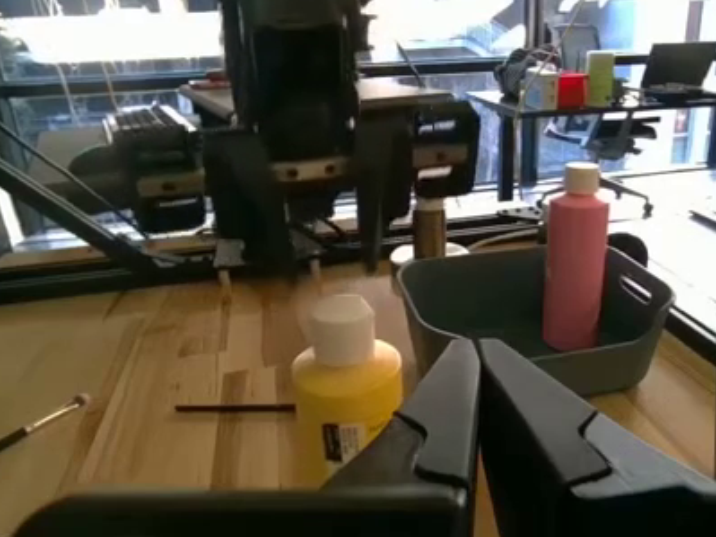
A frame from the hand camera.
### If the wrist rolled 180 degrees so the camera is upside down, would the yellow bottle @ (343,370) show up to the left or right of the pink bottle @ (580,209)?
right

### Trading the positions of the pink bottle @ (580,209) and the yellow bottle @ (343,370), which of them, the pink bottle @ (580,209) or the yellow bottle @ (343,370), moves to the left?
the pink bottle

